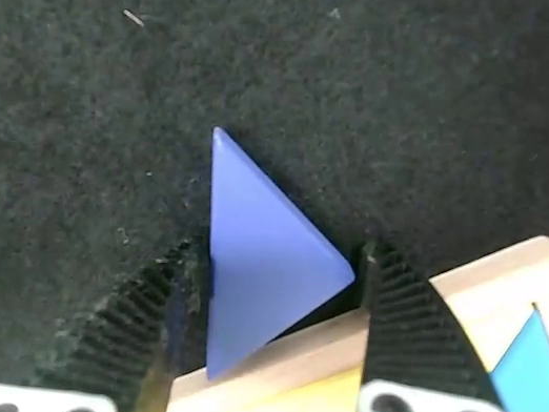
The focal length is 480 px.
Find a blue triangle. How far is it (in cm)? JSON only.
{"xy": [277, 268], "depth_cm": 11.8}
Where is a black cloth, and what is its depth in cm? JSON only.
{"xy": [395, 77], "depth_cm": 11.1}
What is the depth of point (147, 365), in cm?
8.7
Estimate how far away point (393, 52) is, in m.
0.109
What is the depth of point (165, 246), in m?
0.127
